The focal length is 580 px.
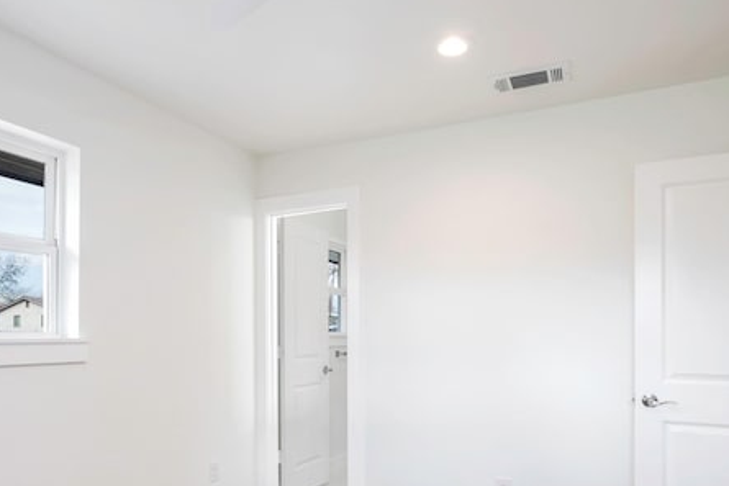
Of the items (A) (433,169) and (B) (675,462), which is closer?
(B) (675,462)

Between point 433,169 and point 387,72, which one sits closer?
point 387,72

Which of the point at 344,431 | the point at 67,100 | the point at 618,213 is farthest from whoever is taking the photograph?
the point at 344,431

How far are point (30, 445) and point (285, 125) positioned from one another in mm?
2183

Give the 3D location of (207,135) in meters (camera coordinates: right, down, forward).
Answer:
(-1.01, -0.69, 3.67)

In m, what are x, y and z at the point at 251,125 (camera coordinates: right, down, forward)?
(-0.70, -0.72, 3.55)

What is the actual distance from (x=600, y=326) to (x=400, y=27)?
6.14 ft

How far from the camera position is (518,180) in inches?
134

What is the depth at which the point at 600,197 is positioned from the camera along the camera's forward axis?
3.21 m

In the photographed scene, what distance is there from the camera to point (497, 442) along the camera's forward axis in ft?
10.9

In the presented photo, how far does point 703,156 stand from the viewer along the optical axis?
2.93 meters

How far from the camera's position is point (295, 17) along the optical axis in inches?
90.7

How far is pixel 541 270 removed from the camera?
331cm

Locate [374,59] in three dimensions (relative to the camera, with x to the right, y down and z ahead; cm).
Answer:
(4, -85, 271)

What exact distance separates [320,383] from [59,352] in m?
2.56

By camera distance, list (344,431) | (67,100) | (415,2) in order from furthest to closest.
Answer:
(344,431) → (67,100) → (415,2)

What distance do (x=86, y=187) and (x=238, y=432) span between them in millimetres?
1921

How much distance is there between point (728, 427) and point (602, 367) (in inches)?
23.1

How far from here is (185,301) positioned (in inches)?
133

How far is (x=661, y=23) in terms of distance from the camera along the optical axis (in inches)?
95.7

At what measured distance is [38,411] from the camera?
2.42m

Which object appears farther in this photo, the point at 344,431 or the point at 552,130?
the point at 344,431

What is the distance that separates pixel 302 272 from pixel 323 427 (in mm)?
1315
